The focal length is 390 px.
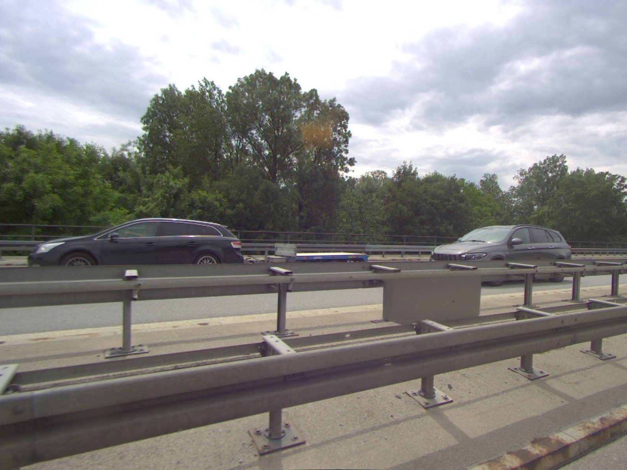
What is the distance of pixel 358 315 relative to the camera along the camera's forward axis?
446cm

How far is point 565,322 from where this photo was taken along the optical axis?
11.4 feet

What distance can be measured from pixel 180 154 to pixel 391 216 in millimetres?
22717

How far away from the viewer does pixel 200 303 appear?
556 cm

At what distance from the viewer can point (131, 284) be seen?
3267 millimetres

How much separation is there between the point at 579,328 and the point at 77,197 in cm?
2694

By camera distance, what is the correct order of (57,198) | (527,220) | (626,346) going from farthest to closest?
(527,220) > (57,198) > (626,346)

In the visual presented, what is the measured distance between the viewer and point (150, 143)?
4825 centimetres

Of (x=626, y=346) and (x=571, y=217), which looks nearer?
(x=626, y=346)

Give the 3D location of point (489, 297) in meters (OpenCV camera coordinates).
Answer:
(2.74, 0.94, 5.83)

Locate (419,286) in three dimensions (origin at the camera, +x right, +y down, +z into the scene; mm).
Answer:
(2120, 1003, 7606)

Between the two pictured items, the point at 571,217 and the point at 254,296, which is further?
the point at 571,217

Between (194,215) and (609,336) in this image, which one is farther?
(194,215)

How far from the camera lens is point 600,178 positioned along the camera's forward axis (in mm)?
57216

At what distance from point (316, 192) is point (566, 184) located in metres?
44.6

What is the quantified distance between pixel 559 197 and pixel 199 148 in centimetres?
5124

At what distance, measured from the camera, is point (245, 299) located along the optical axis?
5933 millimetres

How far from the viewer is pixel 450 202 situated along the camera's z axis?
124 ft

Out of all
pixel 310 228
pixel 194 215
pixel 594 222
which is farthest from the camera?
pixel 594 222

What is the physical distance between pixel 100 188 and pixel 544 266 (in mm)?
26918

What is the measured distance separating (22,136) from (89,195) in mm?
13909

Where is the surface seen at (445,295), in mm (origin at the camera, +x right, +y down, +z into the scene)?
(2250, 999, 6426)

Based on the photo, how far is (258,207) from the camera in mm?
32141
